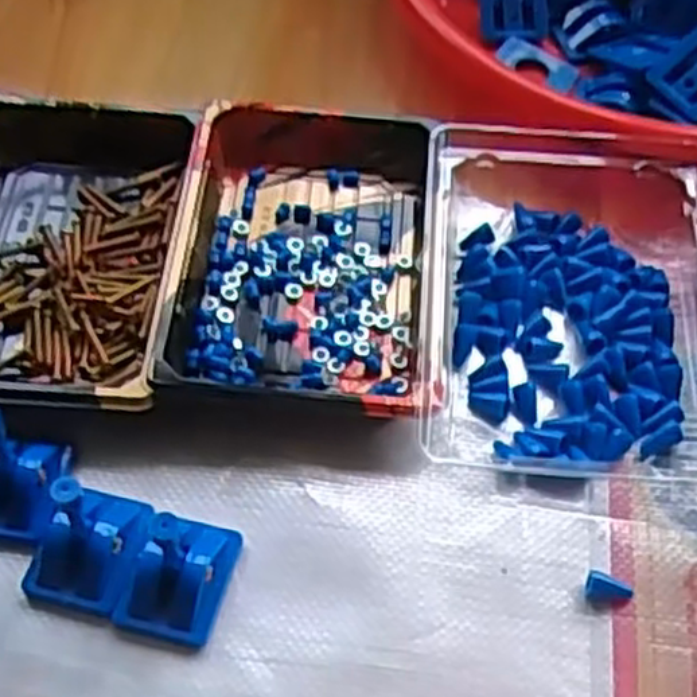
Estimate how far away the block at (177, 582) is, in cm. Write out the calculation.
Opposite edges: (197, 521), (154, 640)
Actual span ≈ 4.4 cm
Span in the image = √((197 − 154)² + (640 − 521)²) = 127 px
Focal length ≈ 980 px
Distance = focal length × actual span / span in the image = 980 × 4.4 / 127 = 34.0 cm
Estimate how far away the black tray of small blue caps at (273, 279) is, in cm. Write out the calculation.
Opposite edges: (289, 109), (289, 395)
Actual span ≈ 12.1 cm
Span in the image = 395 − 109 = 286 px
Distance = focal length × actual span / span in the image = 980 × 12.1 / 286 = 41.5 cm
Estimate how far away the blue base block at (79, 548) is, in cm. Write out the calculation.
Opposite edges: (103, 492), (61, 610)
Actual span ≈ 4.4 cm
Span in the image = √((103 − 61)² + (610 − 492)²) = 125 px
Distance = focal length × actual span / span in the image = 980 × 4.4 / 125 = 34.5 cm
